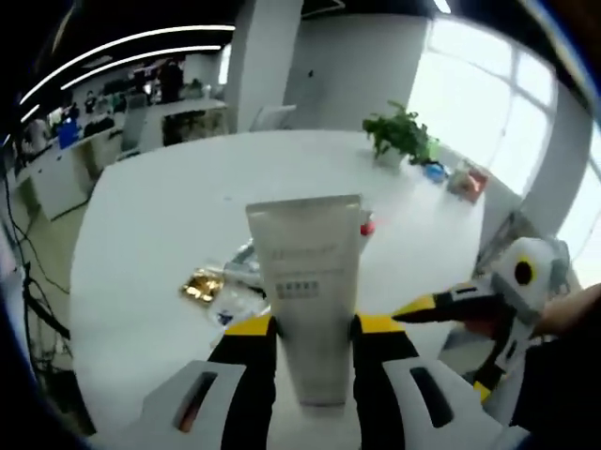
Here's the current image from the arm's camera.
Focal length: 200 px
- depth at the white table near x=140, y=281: 28 cm.
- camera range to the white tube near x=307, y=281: 10 cm.
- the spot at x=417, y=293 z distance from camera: 38 cm.
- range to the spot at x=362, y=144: 120 cm.
